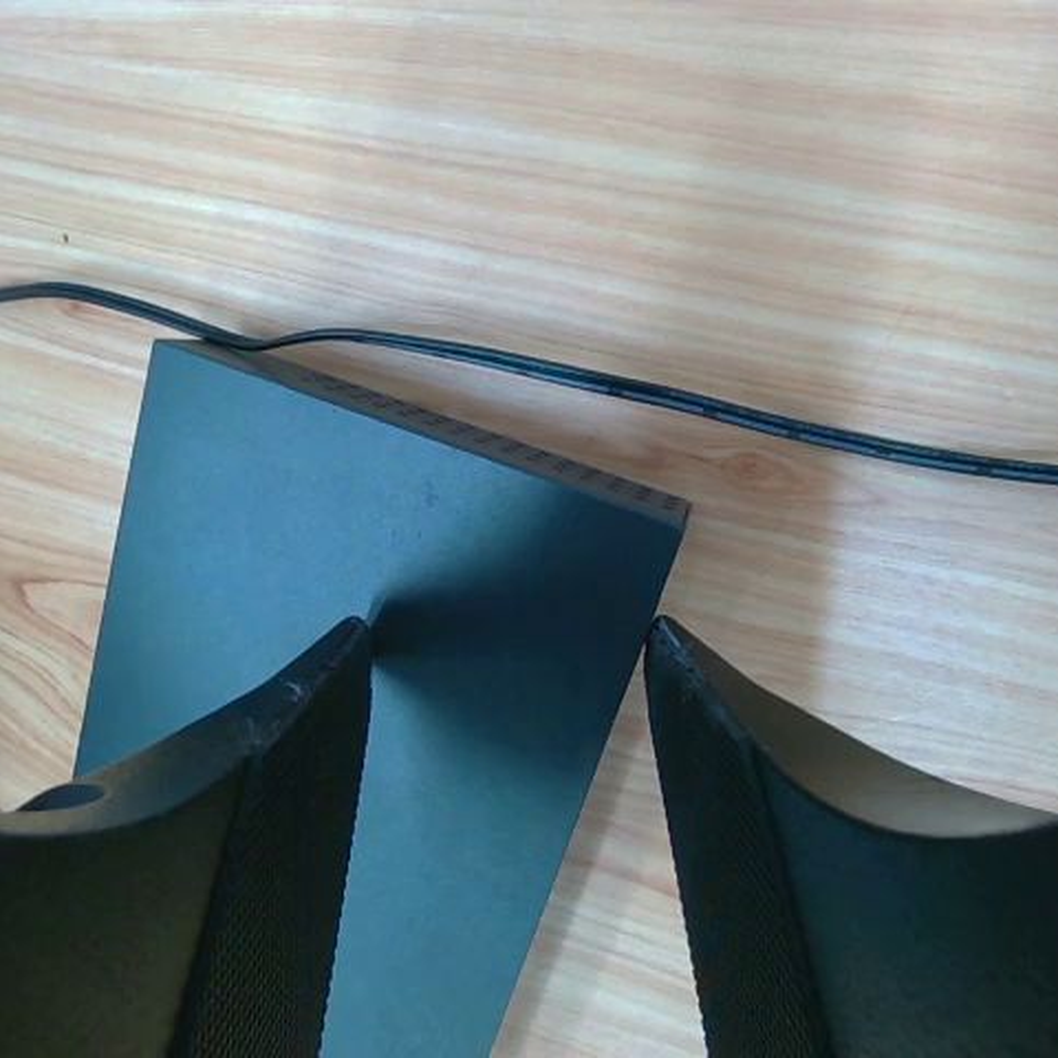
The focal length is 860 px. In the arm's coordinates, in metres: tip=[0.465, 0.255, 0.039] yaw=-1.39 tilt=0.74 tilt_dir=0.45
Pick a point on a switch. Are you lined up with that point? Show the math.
Switch: at (373, 571)
Where the gripper would land if lowered straight down: (510, 641)
Offset right in the image ~ -0.023 m
Offset up in the image ~ 0.012 m
Image right, in the arm's axes = (cos(yaw), sin(yaw)) = (cos(-1.39), sin(-1.39)) = (0.180, -0.984)
Image up, in the arm's axes = (-sin(yaw), cos(yaw)) = (0.984, 0.180)
Move = offset right * image right + offset up * image up = -0.023 * (0.180, -0.984) + 0.012 * (0.984, 0.180) = (0.008, 0.025) m
Target = tip + move = (0.465, 0.255) + (0.008, 0.025) = (0.473, 0.280) m
Length of the move = sqrt(0.008**2 + 0.025**2) = 0.026 m
Lined up (within 0.02 m)? 0.026 >= 0.02, so no
